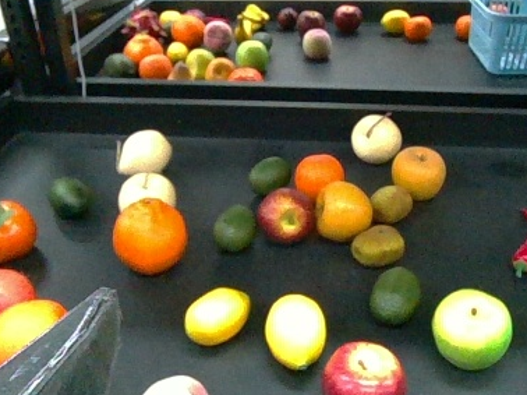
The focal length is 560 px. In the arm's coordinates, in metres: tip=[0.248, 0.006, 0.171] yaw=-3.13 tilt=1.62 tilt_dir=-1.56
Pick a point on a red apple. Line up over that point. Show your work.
Red apple: at (365, 381)
Spot straight below the gripper: below the picture
Gap right in the picture ≈ 0.047 m
Gap up in the picture ≈ 0.295 m
Picture right, in the arm's axes = (cos(yaw), sin(yaw)) = (cos(-3.13), sin(-3.13)) = (-1.000, -0.012)
Picture up, in the arm's axes = (-sin(yaw), cos(yaw)) = (0.012, -1.000)
Move = gap right · picture right + gap up · picture up = 0.047 · (-1.000, -0.012) + 0.295 · (0.012, -1.000) = (-0.043, -0.296) m
Target = tip + move = (0.248, 0.006) + (-0.043, -0.296) = (0.205, -0.290) m
Length of the move = √((-0.043)² + (-0.296)²) = 0.299 m
Lined up to begin with (within 0.02 m)? 0.299 ≥ 0.02, so no
